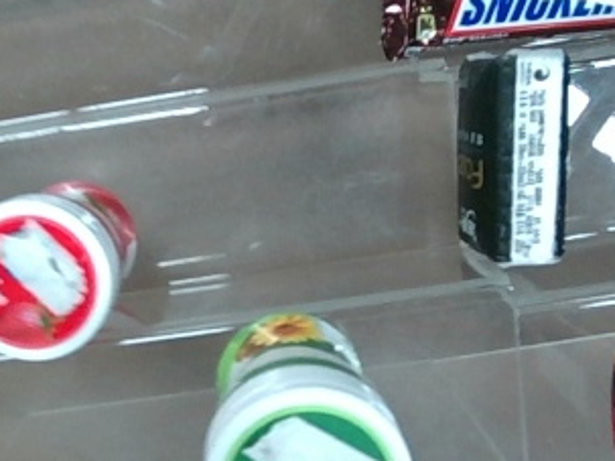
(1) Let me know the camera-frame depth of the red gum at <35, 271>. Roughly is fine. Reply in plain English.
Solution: The red gum at <35, 271> sits 25 cm from the camera.
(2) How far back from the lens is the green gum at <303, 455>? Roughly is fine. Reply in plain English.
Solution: Looking through the camera, the green gum at <303, 455> is about 20 cm away.
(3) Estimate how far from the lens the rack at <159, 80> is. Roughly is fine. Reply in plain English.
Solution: In this image, the depth of the rack at <159, 80> is roughly 41 cm.
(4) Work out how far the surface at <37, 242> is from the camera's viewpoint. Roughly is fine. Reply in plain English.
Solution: The distance between the lens and the surface at <37, 242> is 25 cm.
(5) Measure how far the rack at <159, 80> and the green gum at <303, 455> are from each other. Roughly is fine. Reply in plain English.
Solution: The vector from the rack at <159, 80> to the green gum at <303, 455> has a length of 26 cm.
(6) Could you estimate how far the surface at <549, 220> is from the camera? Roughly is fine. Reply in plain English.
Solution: Along the camera's viewing axis, the surface at <549, 220> is 29 cm out.
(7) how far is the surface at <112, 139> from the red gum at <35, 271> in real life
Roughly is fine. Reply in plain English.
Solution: The straight-line distance between the red gum at <35, 271> and the surface at <112, 139> is 17 cm.
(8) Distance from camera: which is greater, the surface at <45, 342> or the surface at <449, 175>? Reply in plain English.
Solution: From the camera's viewpoint, the farther of the surface at <45, 342> and the surface at <449, 175> is the surface at <449, 175>.
